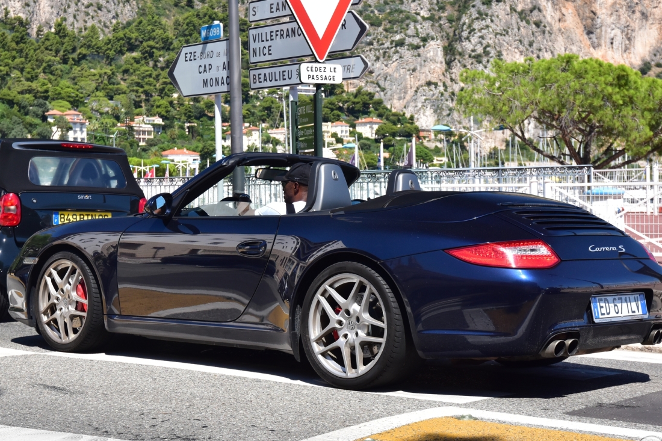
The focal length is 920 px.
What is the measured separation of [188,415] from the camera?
4328mm

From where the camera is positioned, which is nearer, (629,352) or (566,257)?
(566,257)

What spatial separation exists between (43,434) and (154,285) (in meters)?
1.88

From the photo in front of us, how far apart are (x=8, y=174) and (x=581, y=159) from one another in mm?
51350

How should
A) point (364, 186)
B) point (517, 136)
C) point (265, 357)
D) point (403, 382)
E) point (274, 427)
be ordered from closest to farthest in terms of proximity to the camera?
1. point (274, 427)
2. point (403, 382)
3. point (265, 357)
4. point (364, 186)
5. point (517, 136)

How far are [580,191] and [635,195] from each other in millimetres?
659

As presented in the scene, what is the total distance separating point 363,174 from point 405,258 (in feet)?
26.6

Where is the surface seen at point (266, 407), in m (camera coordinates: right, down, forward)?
(-0.31, 0.91, 4.52)

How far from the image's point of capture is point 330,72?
326 inches

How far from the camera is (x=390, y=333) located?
472cm

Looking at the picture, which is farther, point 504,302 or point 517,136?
point 517,136

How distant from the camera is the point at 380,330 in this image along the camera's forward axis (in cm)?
483

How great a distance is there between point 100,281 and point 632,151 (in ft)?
186

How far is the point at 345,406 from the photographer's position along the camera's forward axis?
4514mm

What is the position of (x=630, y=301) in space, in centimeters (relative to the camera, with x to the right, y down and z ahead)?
(158, 43, 487)

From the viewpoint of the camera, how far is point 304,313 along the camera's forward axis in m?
5.07

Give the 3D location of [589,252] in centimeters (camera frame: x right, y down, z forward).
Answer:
(133, 17, 474)

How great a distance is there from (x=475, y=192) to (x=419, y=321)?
2.98 feet

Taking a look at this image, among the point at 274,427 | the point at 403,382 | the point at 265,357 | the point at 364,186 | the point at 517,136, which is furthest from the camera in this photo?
the point at 517,136

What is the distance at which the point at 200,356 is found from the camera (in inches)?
247

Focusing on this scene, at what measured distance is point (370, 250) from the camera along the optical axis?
15.8 feet

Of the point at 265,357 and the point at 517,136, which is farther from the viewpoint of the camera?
the point at 517,136

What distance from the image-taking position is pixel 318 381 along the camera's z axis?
5.28 metres
